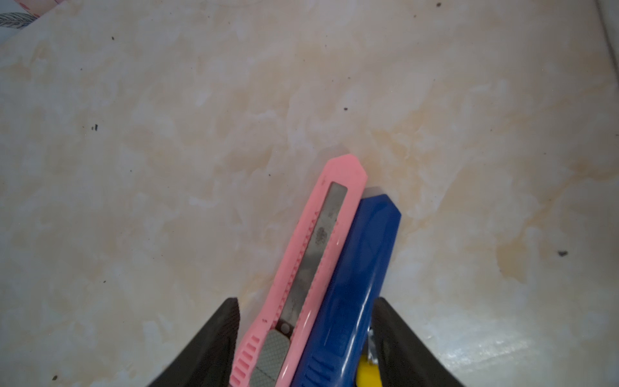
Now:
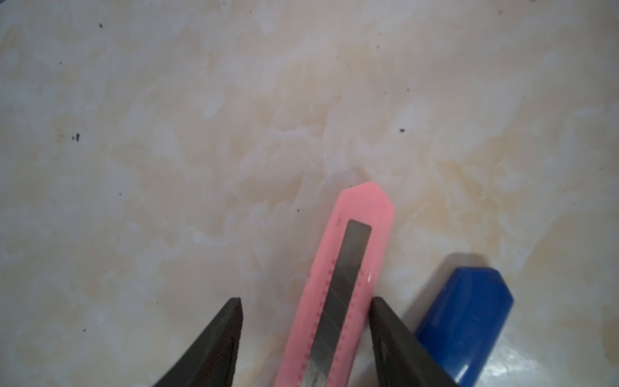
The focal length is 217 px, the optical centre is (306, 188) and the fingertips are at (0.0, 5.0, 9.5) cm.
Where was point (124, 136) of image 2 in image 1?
[133, 125]
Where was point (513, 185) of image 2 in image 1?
[429, 146]
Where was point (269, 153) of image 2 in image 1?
[246, 132]
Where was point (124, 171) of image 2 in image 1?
[133, 152]
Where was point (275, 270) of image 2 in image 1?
[253, 222]
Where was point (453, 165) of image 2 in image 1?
[384, 133]
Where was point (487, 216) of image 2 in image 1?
[410, 171]
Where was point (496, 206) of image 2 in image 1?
[417, 163]
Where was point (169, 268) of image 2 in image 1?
[171, 227]
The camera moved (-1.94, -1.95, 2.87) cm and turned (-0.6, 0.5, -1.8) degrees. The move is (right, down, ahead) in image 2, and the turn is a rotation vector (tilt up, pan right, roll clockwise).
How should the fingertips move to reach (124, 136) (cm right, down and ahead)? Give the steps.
Match in image 1: (133, 125)
Lens distortion: small
With the camera's turn undone = (133, 125) rotated by (0.6, -0.5, 1.8) degrees = (131, 117)
Parallax in y = 117 − 136 = -19 px
Pixels from centre = 117 − 188 = -71 px
Depth = (focal length × move down − pixels from centre × move ahead) ÷ parallax = (217 × (-1.95) − (-71) × 2.87) ÷ (-19) = (-423.15 − (-203.77)) ÷ (-19) = -219.38 ÷ (-19) = 11.5 cm
Right of the camera ≈ -9.6 cm
Down from the camera ≈ -2.6 cm
From the fingertips = (right, down, depth) − fingertips = (-9.6, -2.6, 11.5) − (0.0, 5.0, 9.5) = (-9.6, -7.6, 2.0) cm
Between the fingers? no
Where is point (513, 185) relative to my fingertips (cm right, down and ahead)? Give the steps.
Match in image 1: (429, 146)
Lens distortion: small
With the camera's turn undone = (429, 146) rotated by (0.6, -0.5, 1.8) degrees = (428, 148)
Parallax in x = 428 − 513 = -85 px
Pixels from centre = 428 − 306 = 122 px
Depth = (focal length × move right − pixels from centre × move ahead) ÷ parallax = (217 × (-1.94) − 122 × 2.87) ÷ (-85) = (-420.98 − 350.14) ÷ (-85) = -771.12 ÷ (-85) = 9.1 cm
Right of the camera = (x − centre x) × depth ÷ focal length = (513 − 306) × 9.1 ÷ 217 = 8.7 cm
Down from the camera = (y − centre y) × depth ÷ focal length = (185 − 188) × 9.1 ÷ 217 = -0.1 cm
From the fingertips = (right, down, depth) − fingertips = (8.7, -0.1, 9.1) − (0.0, 5.0, 9.5) = (8.7, -5.1, -0.4) cm
Between the fingers? no
